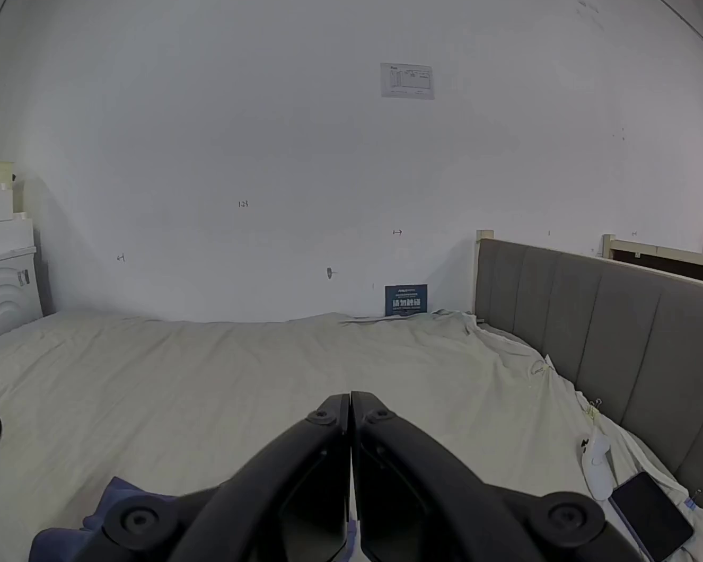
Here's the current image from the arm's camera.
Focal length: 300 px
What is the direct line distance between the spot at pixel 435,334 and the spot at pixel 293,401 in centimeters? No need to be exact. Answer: 51 cm.
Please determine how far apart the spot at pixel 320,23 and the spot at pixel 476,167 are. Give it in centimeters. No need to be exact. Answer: 93 cm.
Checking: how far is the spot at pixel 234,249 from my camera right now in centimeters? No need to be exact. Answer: 116 cm.
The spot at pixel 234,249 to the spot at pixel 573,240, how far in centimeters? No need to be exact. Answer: 158 cm.
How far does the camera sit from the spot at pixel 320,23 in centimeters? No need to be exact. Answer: 98 cm.
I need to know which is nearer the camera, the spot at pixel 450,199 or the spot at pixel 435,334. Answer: The spot at pixel 435,334.
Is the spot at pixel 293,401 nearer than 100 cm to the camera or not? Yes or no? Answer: Yes.
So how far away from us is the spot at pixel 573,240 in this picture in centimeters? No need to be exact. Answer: 122 cm.
